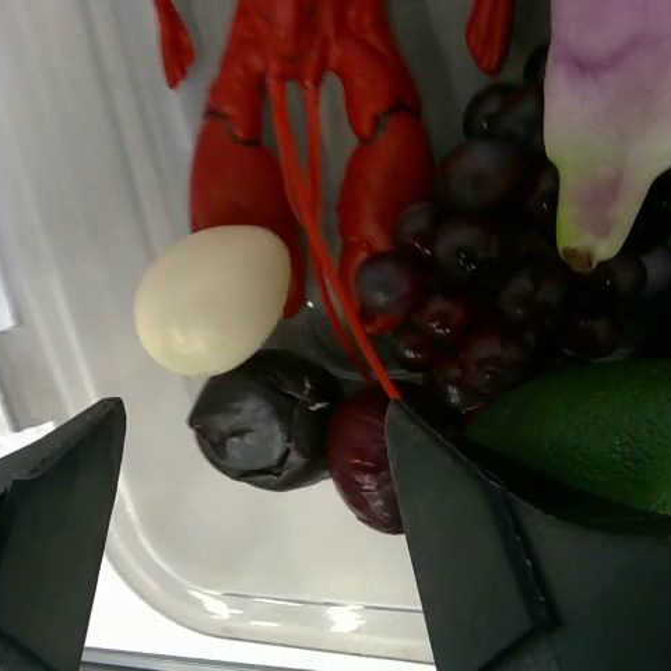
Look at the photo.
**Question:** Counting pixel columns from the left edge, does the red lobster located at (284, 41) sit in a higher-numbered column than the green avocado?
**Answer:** No

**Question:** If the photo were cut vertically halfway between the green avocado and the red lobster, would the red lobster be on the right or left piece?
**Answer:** Left

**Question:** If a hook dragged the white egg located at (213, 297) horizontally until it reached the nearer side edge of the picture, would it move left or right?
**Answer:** Left

